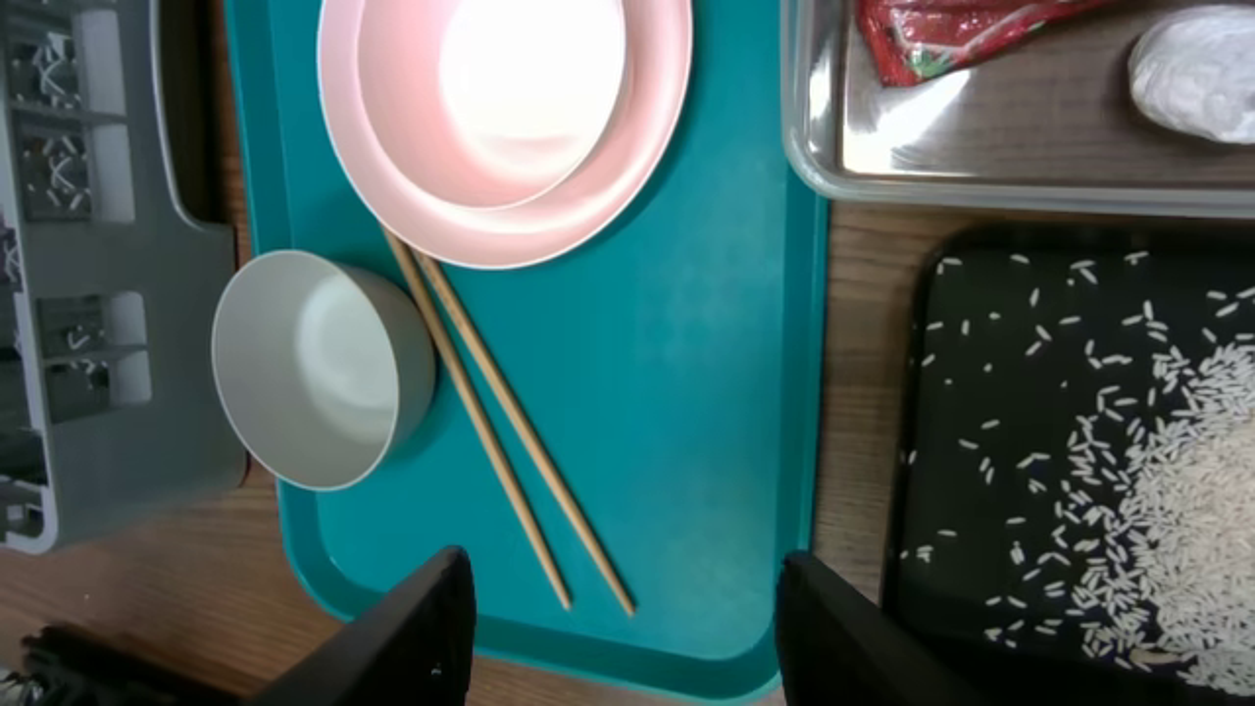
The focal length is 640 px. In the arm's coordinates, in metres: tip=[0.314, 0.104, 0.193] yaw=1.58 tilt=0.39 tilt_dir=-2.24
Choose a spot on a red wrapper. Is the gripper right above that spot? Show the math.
Red wrapper: at (930, 36)
Going straight down, the gripper lands at: (764, 351)
Error right in the image ≈ 0.056 m
Error up in the image ≈ 0.123 m
Image right, in the arm's axes = (cos(yaw), sin(yaw)) = (cos(1.58), sin(1.58)) = (-0.009, 1.000)
Image up, in the arm's axes = (-sin(yaw), cos(yaw)) = (-1.000, -0.009)
Move = error right * image right + error up * image up = 0.056 * (-0.009, 1.000) + 0.123 * (-1.000, -0.009) = (-0.124, 0.055) m
Goal = tip + move = (0.314, 0.104) + (-0.124, 0.055) = (0.190, 0.159) m
Length of the move = sqrt((-0.124)^2 + 0.055^2) = 0.136 m
Lined up (within 0.02 m)? 0.136 >= 0.02, so no
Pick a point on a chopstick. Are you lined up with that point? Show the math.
Chopstick: at (399, 246)
Going straight down, the gripper lands at: (764, 351)
Error right in the image ≈ -0.187 m
Error up in the image ≈ 0.044 m
Image right, in the arm's axes = (cos(yaw), sin(yaw)) = (cos(1.58), sin(1.58)) = (-0.009, 1.000)
Image up, in the arm's axes = (-sin(yaw), cos(yaw)) = (-1.000, -0.009)
Move = error right * image right + error up * image up = -0.187 * (-0.009, 1.000) + 0.044 * (-1.000, -0.009) = (-0.042, -0.187) m
Goal = tip + move = (0.314, 0.104) + (-0.042, -0.187) = (0.272, -0.083) m
Length of the move = sqrt((-0.042)^2 + (-0.187)^2) = 0.192 m
Lined up (within 0.02 m)? 0.192 >= 0.02, so no
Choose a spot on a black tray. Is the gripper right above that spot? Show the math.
Black tray: at (1201, 261)
Going straight down, the gripper lands at: (764, 351)
Error right in the image ≈ 0.151 m
Error up in the image ≈ 0.044 m
Image right, in the arm's axes = (cos(yaw), sin(yaw)) = (cos(1.58), sin(1.58)) = (-0.009, 1.000)
Image up, in the arm's axes = (-sin(yaw), cos(yaw)) = (-1.000, -0.009)
Move = error right * image right + error up * image up = 0.151 * (-0.009, 1.000) + 0.044 * (-1.000, -0.009) = (-0.045, 0.151) m
Goal = tip + move = (0.314, 0.104) + (-0.045, 0.151) = (0.269, 0.255) m
Length of the move = sqrt((-0.045)^2 + 0.151^2) = 0.158 m
Lined up (within 0.02 m)? 0.158 >= 0.02, so no
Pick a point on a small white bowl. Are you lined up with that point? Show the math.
Small white bowl: at (324, 359)
Going straight down, the gripper lands at: (764, 351)
Error right in the image ≈ -0.245 m
Error up in the image ≈ -0.021 m
Image right, in the arm's axes = (cos(yaw), sin(yaw)) = (cos(1.58), sin(1.58)) = (-0.009, 1.000)
Image up, in the arm's axes = (-sin(yaw), cos(yaw)) = (-1.000, -0.009)
Move = error right * image right + error up * image up = -0.245 * (-0.009, 1.000) + (-0.021) * (-1.000, -0.009) = (0.023, -0.245) m
Goal = tip + move = (0.314, 0.104) + (0.023, -0.245) = (0.337, -0.141) m
Length of the move = sqrt(0.023^2 + (-0.245)^2) = 0.246 m
Lined up (within 0.02 m)? 0.246 >= 0.02, so no
